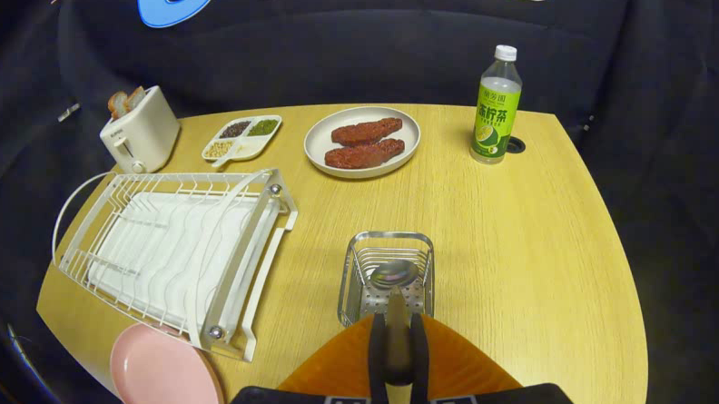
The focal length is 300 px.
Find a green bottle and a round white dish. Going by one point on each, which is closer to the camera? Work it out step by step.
Green bottle: pixel (496, 107), depth ≈ 37.8 cm
Round white dish: pixel (325, 135), depth ≈ 51.4 cm
Compare the depths: 37.8 < 51.4
Answer: green bottle
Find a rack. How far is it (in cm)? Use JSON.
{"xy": [177, 250], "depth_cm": 33.2}
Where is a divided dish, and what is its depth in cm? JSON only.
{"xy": [242, 136], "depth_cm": 52.7}
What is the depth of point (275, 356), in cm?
24.9
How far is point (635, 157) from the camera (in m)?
0.59
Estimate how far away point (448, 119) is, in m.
0.56
